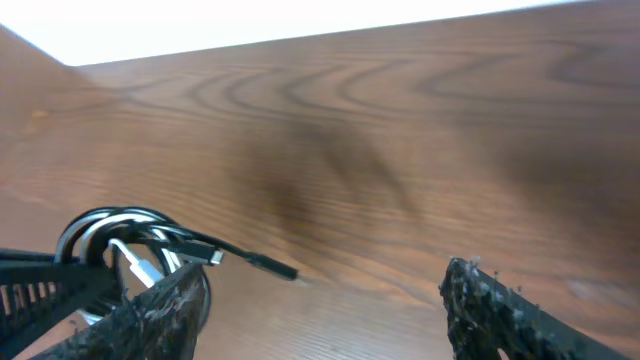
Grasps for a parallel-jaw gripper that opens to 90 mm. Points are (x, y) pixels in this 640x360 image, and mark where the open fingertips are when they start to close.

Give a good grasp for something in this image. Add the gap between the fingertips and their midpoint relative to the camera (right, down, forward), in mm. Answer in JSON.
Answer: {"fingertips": [[256, 273], [268, 247]], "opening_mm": 30, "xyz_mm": [-58, 86, 343]}

